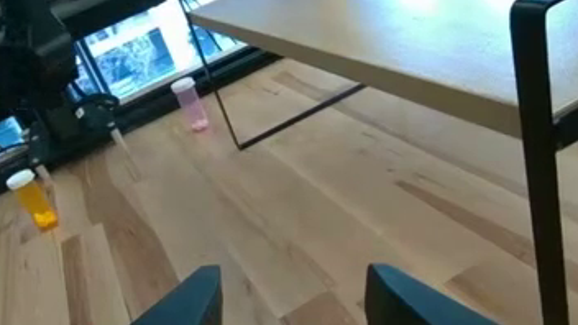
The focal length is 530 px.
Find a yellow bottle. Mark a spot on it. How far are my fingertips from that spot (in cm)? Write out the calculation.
Where the fingertips would meet: at (303, 284), depth ≈ 10.9 cm
Yellow bottle: at (23, 184), depth ≈ 54.2 cm
Forward = object depth − fingertip depth = 54.2 − 10.9 = 43.3 cm
Right of the fingertips ≈ -24.4 cm
Down from the fingertips ≈ -2.8 cm
Distance = √(forward² + right² + down²) = √(43.3² + (-24.4)² + (-2.8)²) = 49.8 cm
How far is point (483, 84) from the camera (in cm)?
17.5
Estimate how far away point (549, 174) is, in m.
0.16
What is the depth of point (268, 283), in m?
0.36
